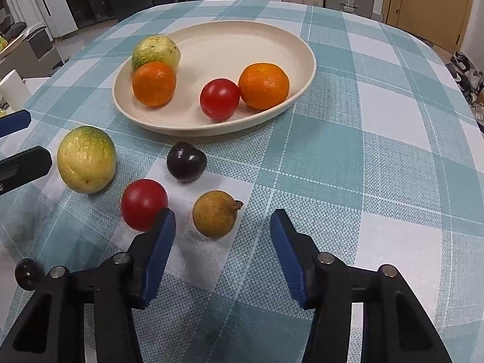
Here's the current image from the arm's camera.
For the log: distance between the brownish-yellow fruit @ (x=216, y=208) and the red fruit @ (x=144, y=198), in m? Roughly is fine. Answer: My estimate is 0.04 meters.
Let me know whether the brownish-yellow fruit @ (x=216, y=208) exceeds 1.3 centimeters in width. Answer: Yes
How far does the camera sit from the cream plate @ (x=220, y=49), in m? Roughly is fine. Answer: The camera is 0.24 meters from the cream plate @ (x=220, y=49).
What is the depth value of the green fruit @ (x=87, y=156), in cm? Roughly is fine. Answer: It's roughly 13 centimeters from the lens.
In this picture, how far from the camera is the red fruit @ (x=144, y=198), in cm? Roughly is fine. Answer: 12 centimeters, roughly.
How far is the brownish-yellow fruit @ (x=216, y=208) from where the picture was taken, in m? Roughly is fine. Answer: About 0.11 meters from the camera.
